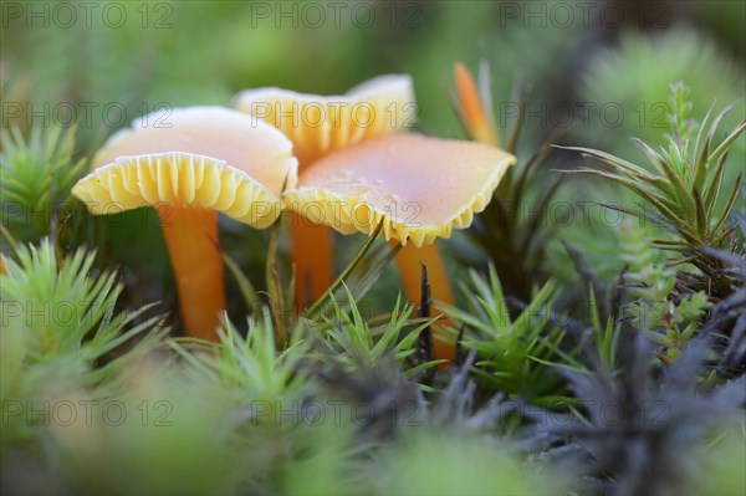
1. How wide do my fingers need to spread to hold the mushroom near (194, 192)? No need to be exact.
I'd say 3 cm.
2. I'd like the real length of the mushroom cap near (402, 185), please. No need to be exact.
Best guess, 3 cm.
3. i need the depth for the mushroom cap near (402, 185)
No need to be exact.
The camera is 13 cm from the mushroom cap near (402, 185).
